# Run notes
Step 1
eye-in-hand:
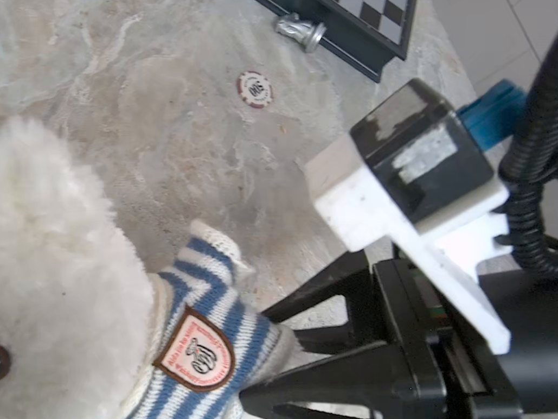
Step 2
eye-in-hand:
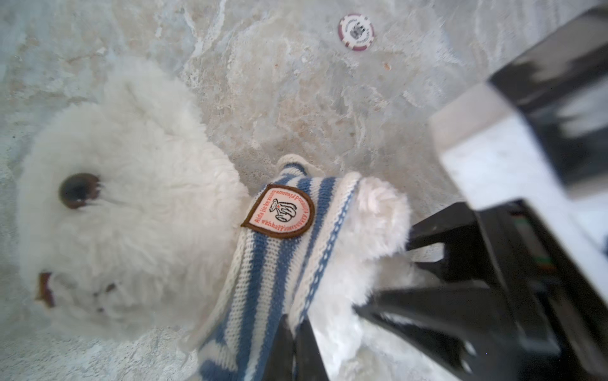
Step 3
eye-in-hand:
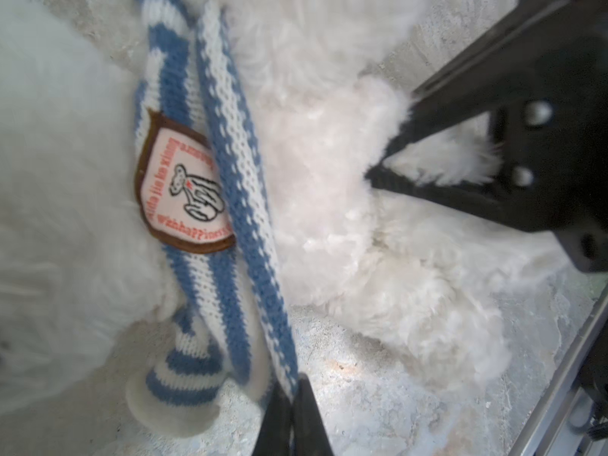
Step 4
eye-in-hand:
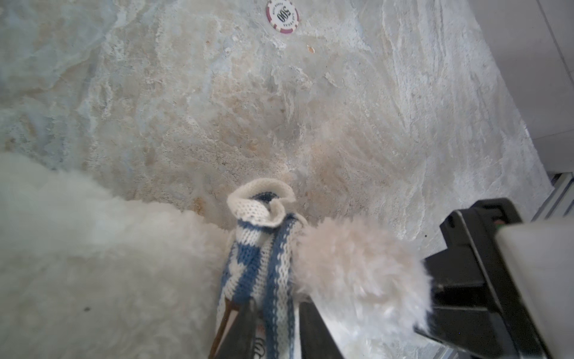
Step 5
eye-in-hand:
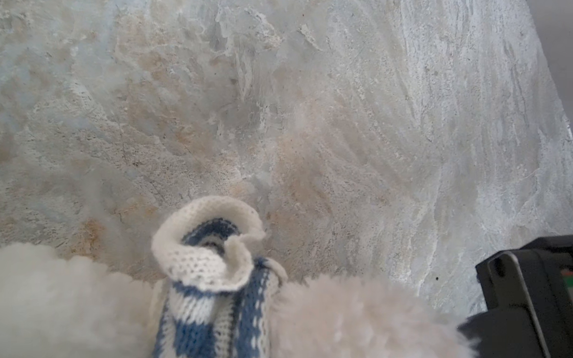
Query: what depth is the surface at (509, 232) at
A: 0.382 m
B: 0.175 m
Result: A
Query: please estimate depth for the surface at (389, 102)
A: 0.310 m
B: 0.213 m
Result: A
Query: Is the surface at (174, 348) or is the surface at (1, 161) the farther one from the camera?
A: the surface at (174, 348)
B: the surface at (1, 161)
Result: B
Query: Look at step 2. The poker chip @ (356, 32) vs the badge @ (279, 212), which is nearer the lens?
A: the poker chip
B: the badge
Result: B
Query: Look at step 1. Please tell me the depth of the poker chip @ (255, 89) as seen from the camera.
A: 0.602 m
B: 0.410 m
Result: B
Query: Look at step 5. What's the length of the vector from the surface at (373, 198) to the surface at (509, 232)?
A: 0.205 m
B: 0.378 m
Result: A
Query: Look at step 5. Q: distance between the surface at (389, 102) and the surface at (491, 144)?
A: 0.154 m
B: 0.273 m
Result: A
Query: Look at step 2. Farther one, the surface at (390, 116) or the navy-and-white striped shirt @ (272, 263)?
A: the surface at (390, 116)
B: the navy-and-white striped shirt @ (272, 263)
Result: A
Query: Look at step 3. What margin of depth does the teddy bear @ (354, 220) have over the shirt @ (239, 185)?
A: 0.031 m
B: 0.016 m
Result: A
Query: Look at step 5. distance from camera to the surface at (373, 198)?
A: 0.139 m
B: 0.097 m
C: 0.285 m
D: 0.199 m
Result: C
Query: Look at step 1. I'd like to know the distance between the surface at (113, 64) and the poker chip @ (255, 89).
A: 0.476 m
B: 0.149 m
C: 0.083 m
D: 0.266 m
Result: B
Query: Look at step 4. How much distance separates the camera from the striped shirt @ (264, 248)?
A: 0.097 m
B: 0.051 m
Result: A
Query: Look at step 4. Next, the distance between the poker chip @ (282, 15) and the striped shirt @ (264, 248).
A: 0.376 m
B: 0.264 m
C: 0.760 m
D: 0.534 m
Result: B
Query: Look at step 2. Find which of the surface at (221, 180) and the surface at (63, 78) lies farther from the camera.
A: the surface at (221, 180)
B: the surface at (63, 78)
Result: B
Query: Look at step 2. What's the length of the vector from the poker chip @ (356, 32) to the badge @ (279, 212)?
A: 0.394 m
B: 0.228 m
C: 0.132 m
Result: B
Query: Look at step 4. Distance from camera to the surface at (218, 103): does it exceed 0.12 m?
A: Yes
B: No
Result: A
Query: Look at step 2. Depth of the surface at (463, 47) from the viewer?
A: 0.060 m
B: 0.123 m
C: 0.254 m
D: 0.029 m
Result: C
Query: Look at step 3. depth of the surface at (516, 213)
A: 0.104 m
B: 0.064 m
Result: A
